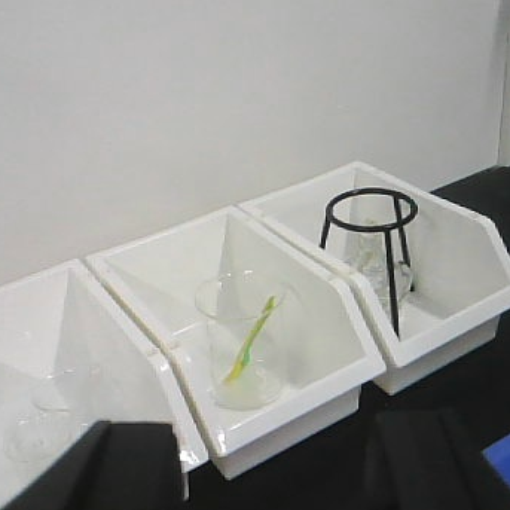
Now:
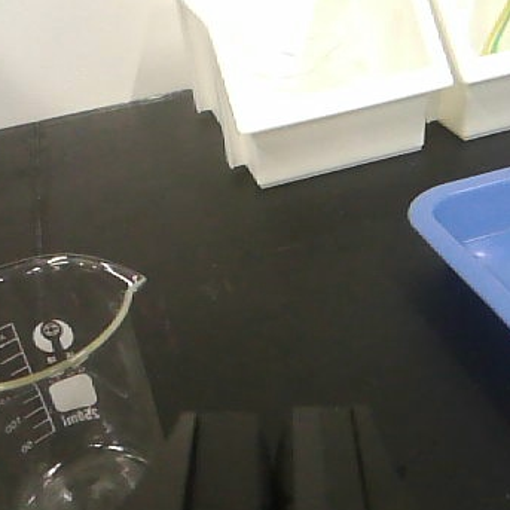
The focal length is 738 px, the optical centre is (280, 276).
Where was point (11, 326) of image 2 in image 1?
out of view
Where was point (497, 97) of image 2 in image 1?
[252, 444]
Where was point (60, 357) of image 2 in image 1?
out of view
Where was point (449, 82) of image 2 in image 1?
[206, 458]
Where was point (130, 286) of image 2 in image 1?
out of view
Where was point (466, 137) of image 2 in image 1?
[228, 477]
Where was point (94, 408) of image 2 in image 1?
out of view
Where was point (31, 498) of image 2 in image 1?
out of view
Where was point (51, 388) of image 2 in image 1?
out of view
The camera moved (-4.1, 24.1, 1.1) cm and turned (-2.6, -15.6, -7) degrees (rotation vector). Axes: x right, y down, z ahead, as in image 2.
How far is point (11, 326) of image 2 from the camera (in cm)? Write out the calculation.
Match in image 1: out of view, so can't triangulate
Estimated depth ≈ 29.6 cm
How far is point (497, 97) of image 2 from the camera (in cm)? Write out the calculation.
Match in image 1: (252, 444)
Lens distortion: small
With the camera's turn undone = (252, 444) rotated by (2.6, 15.6, 7) degrees = (436, 420)
Shift in y = 420 - 97 = 323 px
Pixels from centre = 420 - 276 = 144 px
Depth = (focal length × move down - pixels from centre × move ahead) / shift = (738 × 24.1 - 144 × 1.1) / 323 = (17785.8 - 158.4) / 323 = 17627.4 / 323 = 54.6 cm
